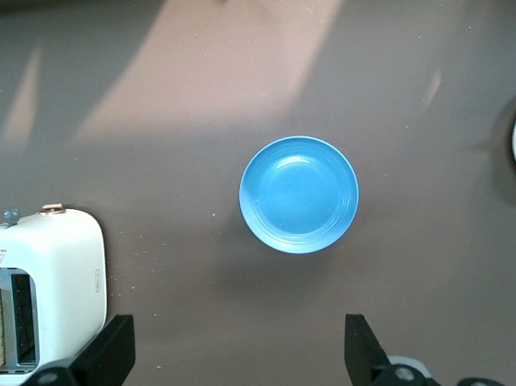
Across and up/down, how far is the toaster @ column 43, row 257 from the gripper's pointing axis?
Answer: Go 284 mm left and 59 mm down.
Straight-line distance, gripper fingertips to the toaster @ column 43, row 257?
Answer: 421 mm, roughly.
